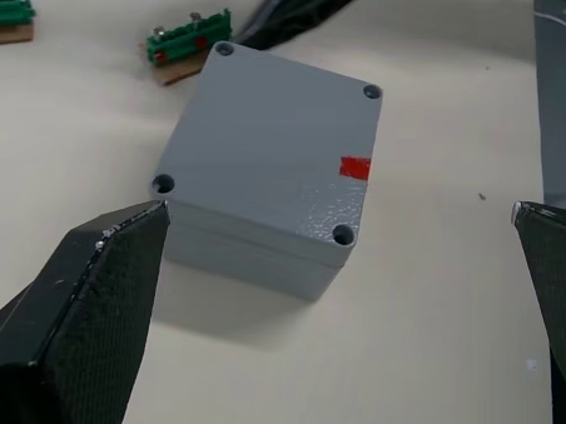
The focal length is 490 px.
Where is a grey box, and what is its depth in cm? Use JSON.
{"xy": [261, 175], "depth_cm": 17.3}
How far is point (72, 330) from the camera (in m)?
0.06
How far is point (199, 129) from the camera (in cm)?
17.7
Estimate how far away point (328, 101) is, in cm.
19.4
